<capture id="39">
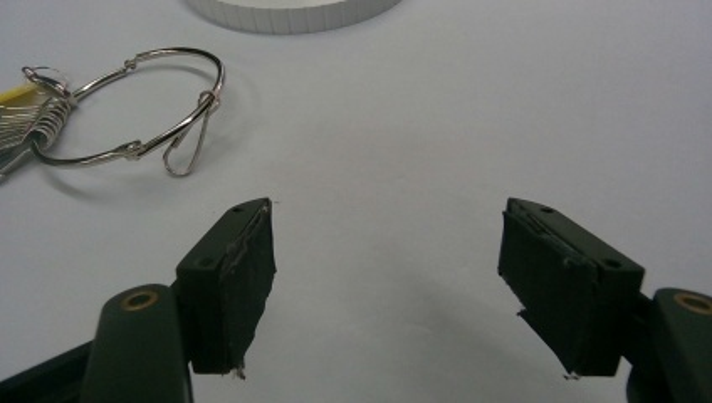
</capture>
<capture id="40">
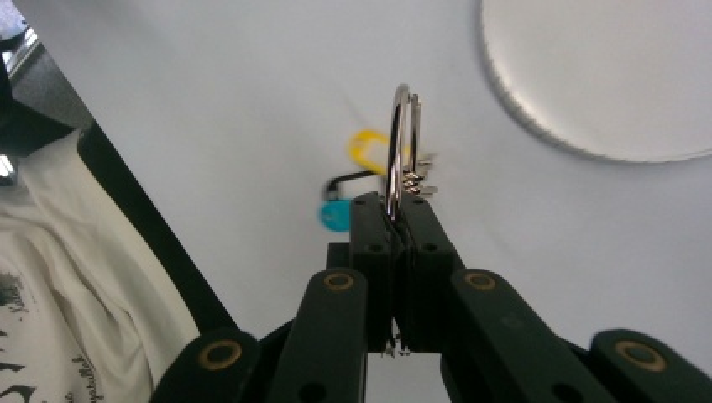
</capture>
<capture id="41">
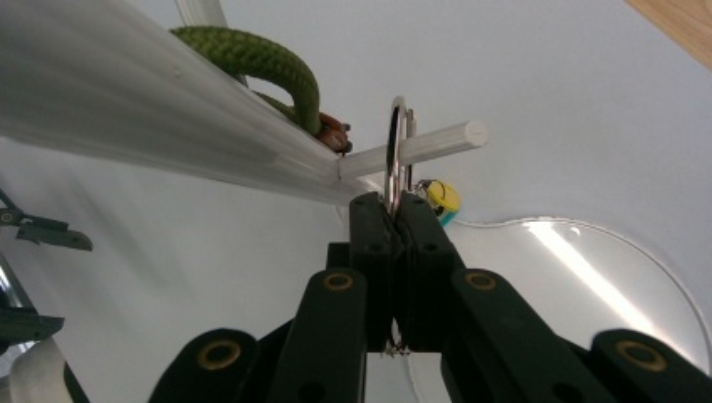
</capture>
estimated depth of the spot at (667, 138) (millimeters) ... 222
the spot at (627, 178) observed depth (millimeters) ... 225
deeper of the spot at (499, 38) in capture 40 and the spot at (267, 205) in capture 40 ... spot at (267, 205) in capture 40
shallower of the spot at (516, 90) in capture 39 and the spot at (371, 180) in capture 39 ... spot at (371, 180) in capture 39
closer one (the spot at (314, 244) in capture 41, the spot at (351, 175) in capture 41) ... spot at (351, 175) in capture 41
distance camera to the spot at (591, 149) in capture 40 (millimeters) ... 191
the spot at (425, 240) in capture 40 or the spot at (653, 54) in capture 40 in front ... spot at (425, 240) in capture 40
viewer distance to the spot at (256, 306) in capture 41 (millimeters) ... 277
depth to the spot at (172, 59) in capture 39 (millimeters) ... 203
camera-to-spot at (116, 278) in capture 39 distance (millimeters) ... 136
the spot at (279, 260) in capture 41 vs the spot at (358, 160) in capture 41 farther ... spot at (279, 260) in capture 41
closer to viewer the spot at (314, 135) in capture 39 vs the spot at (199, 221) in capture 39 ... spot at (199, 221) in capture 39
